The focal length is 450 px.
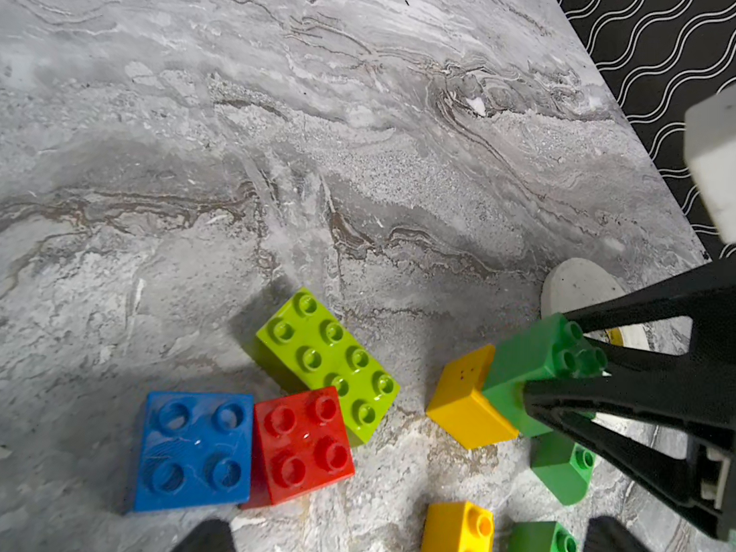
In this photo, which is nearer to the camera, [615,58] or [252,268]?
[252,268]

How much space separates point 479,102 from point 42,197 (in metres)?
0.314

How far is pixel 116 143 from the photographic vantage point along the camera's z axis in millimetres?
212

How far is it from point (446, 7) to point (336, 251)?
0.954 ft

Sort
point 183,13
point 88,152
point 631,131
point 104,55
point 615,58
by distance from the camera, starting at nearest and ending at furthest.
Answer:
point 88,152, point 104,55, point 183,13, point 631,131, point 615,58

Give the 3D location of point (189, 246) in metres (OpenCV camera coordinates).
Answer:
(-0.077, -0.012, 0.209)

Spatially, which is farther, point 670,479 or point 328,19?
point 328,19

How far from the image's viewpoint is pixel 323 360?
0.193 m

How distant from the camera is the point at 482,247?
1.014ft

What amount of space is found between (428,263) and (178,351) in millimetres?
148

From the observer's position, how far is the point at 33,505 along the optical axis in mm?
151

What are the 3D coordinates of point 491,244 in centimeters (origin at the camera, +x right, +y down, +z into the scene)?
(8.9, -2.1, 31.5)

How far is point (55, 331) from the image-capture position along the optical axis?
0.565 ft

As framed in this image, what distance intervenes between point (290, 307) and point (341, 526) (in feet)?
0.298

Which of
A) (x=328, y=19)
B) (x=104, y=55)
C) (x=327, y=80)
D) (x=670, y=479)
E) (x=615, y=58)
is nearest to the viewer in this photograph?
(x=670, y=479)

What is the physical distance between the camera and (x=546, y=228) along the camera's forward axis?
0.360 m

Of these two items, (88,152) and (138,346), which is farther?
(88,152)

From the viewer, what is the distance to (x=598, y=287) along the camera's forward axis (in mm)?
346

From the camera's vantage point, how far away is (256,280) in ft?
0.716

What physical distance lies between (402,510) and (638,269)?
34.1cm

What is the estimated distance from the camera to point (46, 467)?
6.14 inches

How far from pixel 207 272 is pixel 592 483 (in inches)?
10.13

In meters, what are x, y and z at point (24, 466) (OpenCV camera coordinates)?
(-0.108, 0.057, 0.153)
